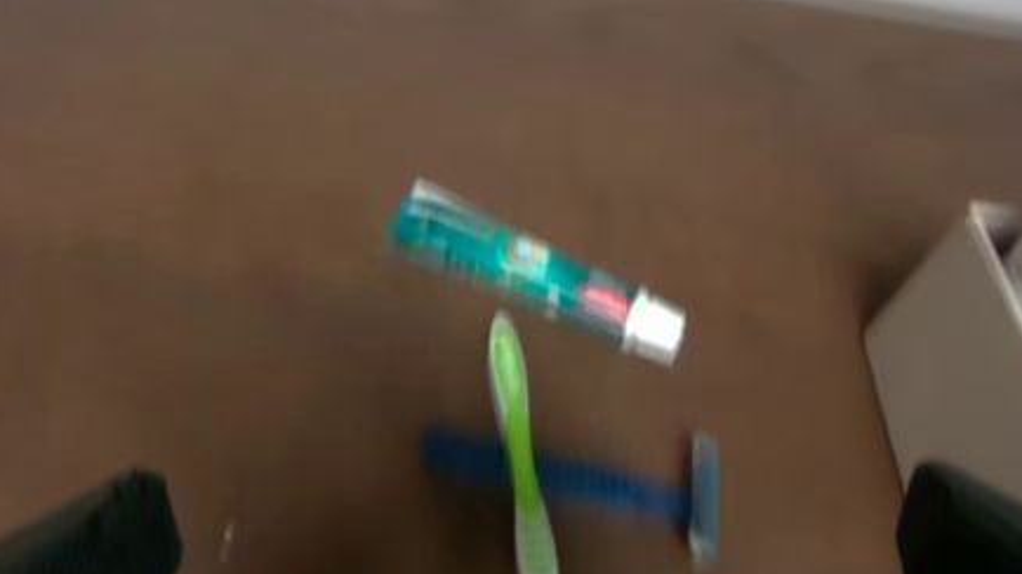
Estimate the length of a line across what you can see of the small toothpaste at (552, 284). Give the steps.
Real span: about 14.8 cm
Opposite edges: (399, 209), (678, 346)
Apparent span = sqrt((678 - 399)^2 + (346 - 209)^2) = 311 px
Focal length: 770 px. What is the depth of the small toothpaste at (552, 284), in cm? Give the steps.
Depth = focal length * real span / apparent span = 770 * 14.8 / 311 = 36.6 cm
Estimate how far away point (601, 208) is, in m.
0.405
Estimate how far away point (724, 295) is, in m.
0.375
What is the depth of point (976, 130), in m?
0.506
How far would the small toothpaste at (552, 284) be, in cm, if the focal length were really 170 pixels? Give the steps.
Depth = focal length * real span / apparent span = 170 * 14.8 / 311 = 8.1 cm
